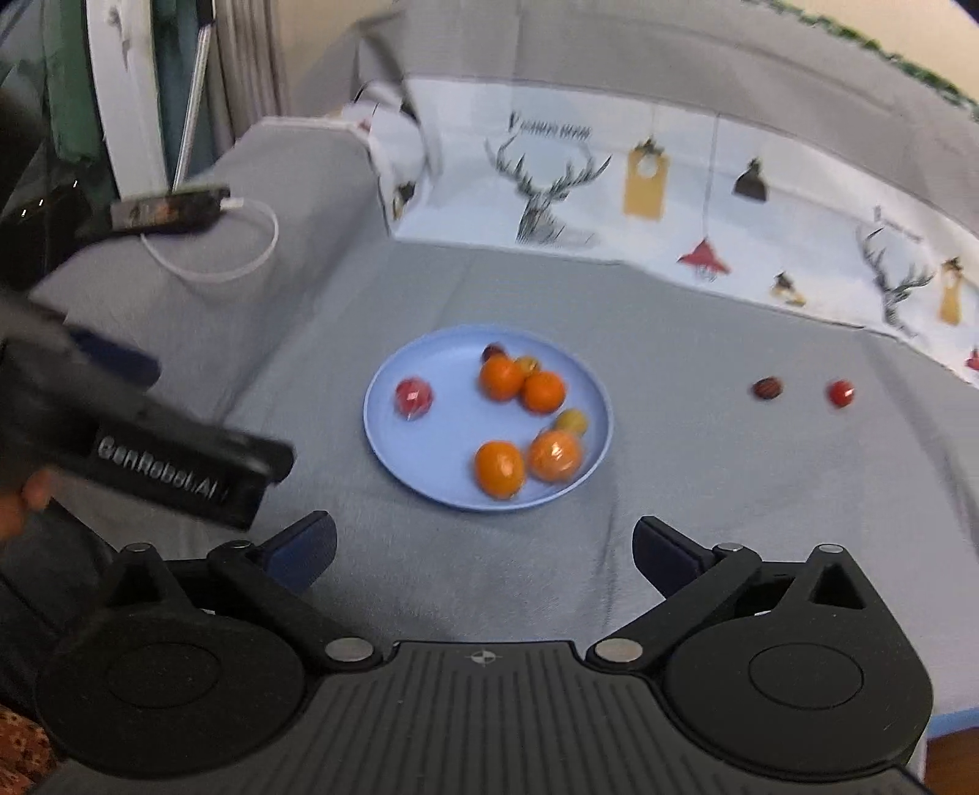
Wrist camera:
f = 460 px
### Teleop here, how wide is the wrapped red fruit so I can set the jaws?
In reality, the wrapped red fruit is 3.2 cm wide.

### How far does the camera sit from the light blue plate?
The distance between the lens and the light blue plate is 40.7 cm.

